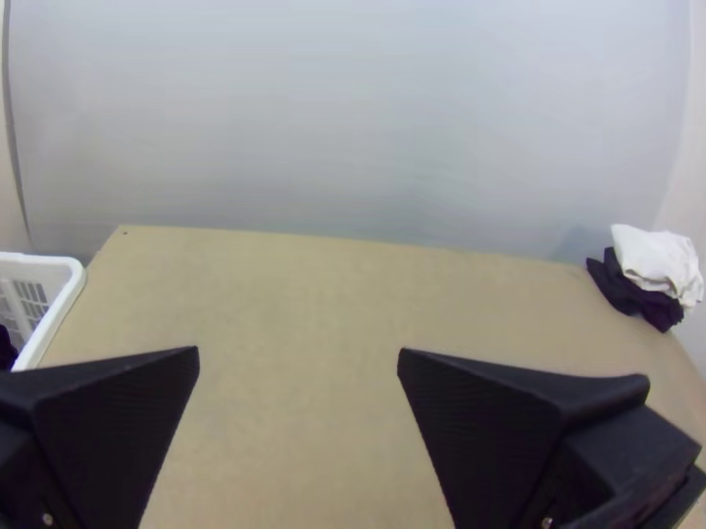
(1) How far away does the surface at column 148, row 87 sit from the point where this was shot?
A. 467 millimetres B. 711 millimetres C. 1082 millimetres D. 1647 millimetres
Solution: A
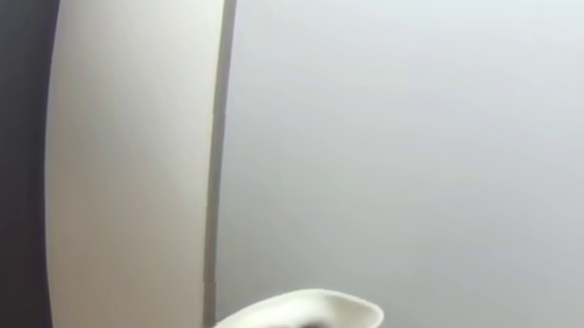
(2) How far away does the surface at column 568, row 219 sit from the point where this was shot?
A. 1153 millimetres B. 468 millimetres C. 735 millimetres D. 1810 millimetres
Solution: B
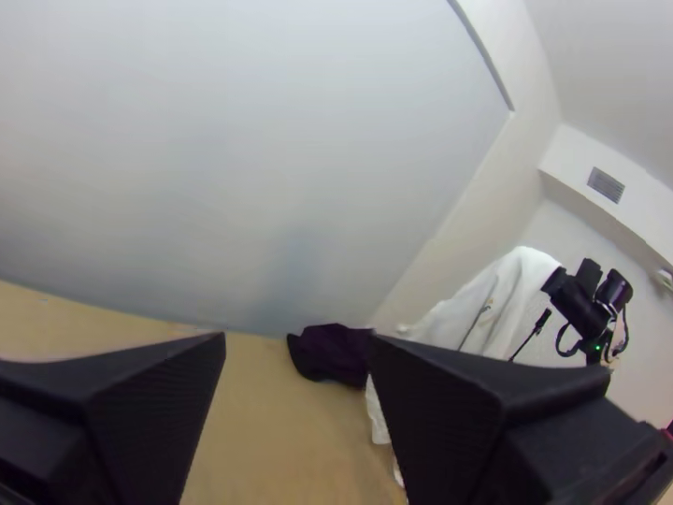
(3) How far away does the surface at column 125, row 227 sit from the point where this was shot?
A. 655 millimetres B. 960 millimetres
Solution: A
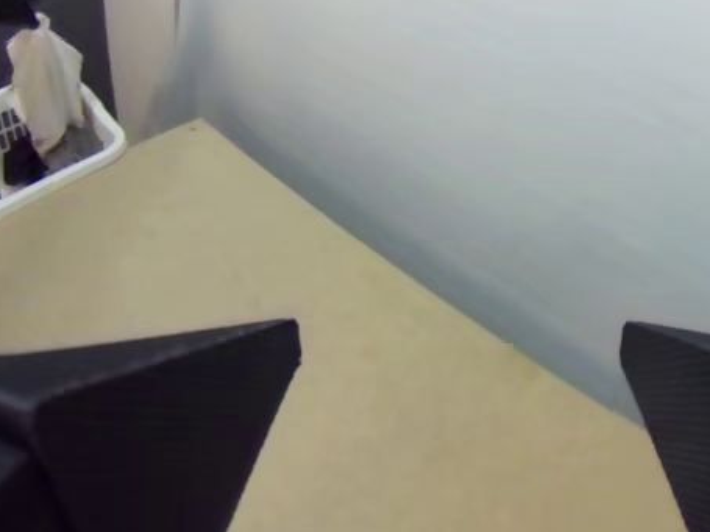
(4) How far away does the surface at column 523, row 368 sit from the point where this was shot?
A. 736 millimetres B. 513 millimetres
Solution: B
